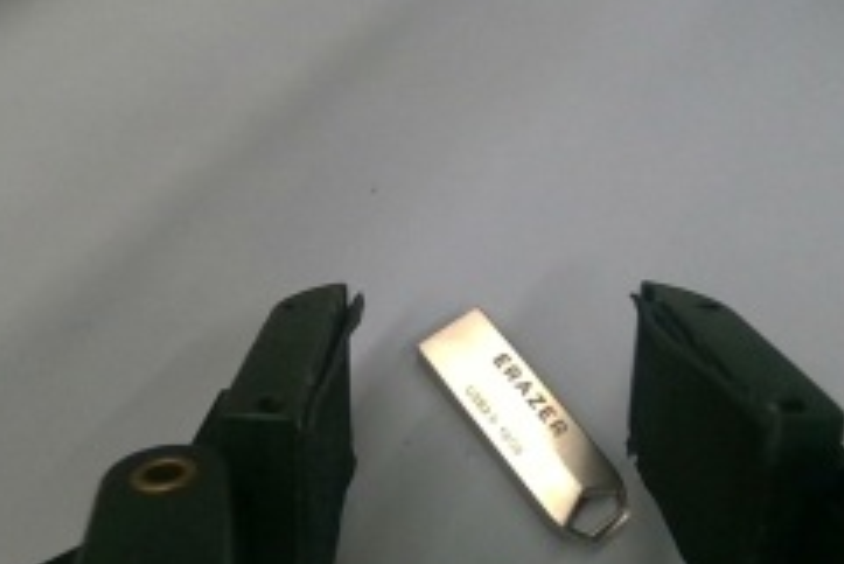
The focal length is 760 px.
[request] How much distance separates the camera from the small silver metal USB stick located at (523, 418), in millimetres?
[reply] 113 millimetres.
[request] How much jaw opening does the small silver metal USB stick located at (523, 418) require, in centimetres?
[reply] 1.2 centimetres.
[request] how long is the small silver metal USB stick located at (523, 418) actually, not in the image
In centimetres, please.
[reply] 3.8 centimetres.
